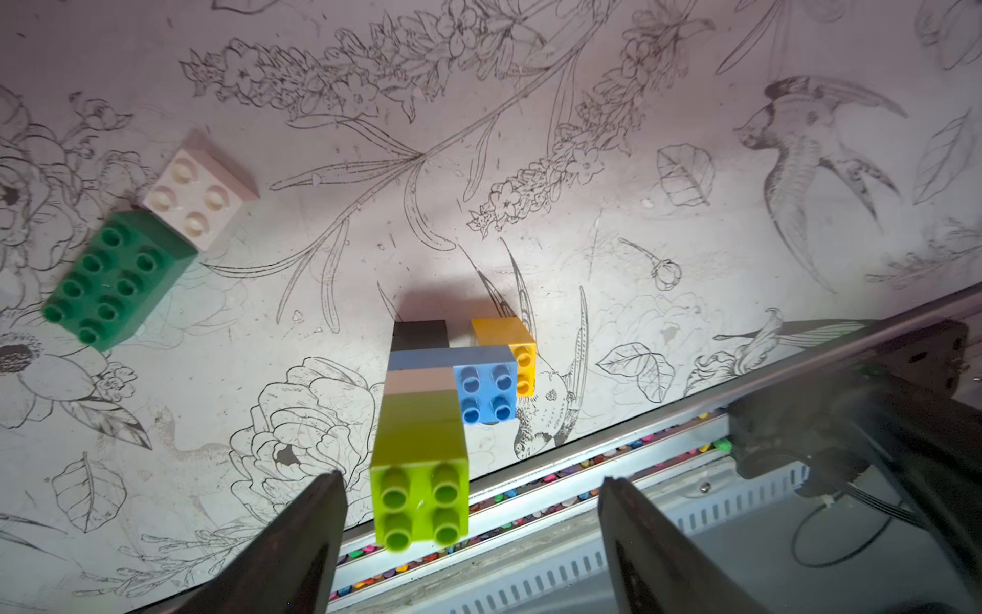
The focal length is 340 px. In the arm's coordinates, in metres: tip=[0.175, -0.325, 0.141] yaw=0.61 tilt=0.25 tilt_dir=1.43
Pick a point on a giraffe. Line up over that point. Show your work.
Giraffe: at (420, 425)
Spot straight below the gripper: (461, 425)
Gap right in the picture ~ -0.015 m
Gap up in the picture ~ -0.001 m
Picture right, in the arm's axes = (cos(yaw), sin(yaw)) = (cos(0.61), sin(0.61)) = (0.820, 0.573)
Picture up, in the arm's axes = (-sin(yaw), cos(yaw)) = (-0.573, 0.820)
Move = gap right * picture right + gap up * picture up = -0.015 * (0.820, 0.573) + (-0.001) * (-0.573, 0.820) = (-0.012, -0.009) m
Goal = tip + move = (0.175, -0.325) + (-0.012, -0.009) = (0.163, -0.334) m
Length of the move = sqrt((-0.012)**2 + (-0.009)**2) = 0.015 m
Lined up before moving (within 0.02 m)? 0.015 < 0.02, so yes
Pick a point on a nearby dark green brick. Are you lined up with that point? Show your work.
Nearby dark green brick: at (113, 277)
Spot straight below the gripper: (461, 425)
Gap right in the picture ~ -0.161 m
Gap up in the picture ~ 0.039 m
Picture right, in the arm's axes = (cos(yaw), sin(yaw)) = (cos(0.61), sin(0.61)) = (0.820, 0.573)
Picture up, in the arm's axes = (-sin(yaw), cos(yaw)) = (-0.573, 0.820)
Move = gap right * picture right + gap up * picture up = -0.161 * (0.820, 0.573) + 0.039 * (-0.573, 0.820) = (-0.154, -0.060) m
Goal = tip + move = (0.175, -0.325) + (-0.154, -0.060) = (0.021, -0.385) m
Length of the move = sqrt((-0.154)**2 + (-0.060)**2) = 0.165 m
Lined up (within 0.02 m)? 0.165 >= 0.02, so no
